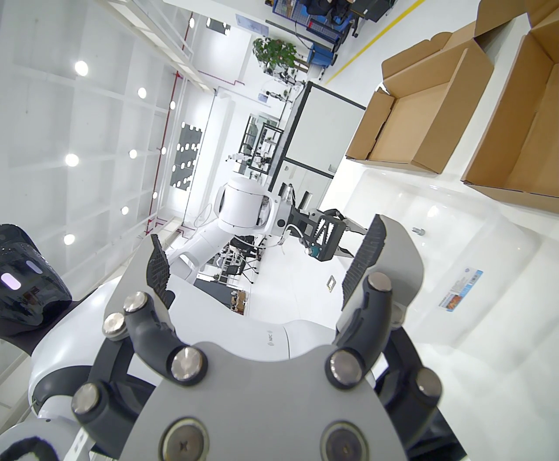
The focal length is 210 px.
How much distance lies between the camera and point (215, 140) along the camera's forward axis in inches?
218.33

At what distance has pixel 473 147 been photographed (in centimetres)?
32.5

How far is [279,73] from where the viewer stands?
4.583 metres

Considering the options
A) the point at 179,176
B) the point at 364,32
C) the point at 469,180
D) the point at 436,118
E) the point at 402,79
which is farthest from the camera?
the point at 179,176

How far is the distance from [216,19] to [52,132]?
368.3 cm

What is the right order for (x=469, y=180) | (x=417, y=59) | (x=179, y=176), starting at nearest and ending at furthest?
(x=469, y=180) → (x=417, y=59) → (x=179, y=176)

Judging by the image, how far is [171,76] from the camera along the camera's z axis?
190.10 inches

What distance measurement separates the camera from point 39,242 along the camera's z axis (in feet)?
10.411

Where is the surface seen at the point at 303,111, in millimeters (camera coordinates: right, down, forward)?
(163, -547, 1000)

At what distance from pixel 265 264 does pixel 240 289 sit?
0.700 metres

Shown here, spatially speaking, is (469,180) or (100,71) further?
(100,71)

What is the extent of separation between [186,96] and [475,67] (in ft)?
20.617

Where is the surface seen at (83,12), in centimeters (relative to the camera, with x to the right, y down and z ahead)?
(-253.2, -292.4, 249.8)

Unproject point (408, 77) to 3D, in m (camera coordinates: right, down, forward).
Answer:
(0.353, -0.371, 0.492)

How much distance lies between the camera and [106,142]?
3781mm

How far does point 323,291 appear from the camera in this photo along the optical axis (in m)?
2.072

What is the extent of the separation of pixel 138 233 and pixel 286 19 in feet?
20.026

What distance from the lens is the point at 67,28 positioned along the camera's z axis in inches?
94.95

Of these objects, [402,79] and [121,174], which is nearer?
[402,79]

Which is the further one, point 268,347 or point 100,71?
point 100,71

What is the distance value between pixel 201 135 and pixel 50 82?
3.210m

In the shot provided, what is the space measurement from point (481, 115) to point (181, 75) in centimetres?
646.0

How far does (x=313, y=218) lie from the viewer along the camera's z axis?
331 millimetres
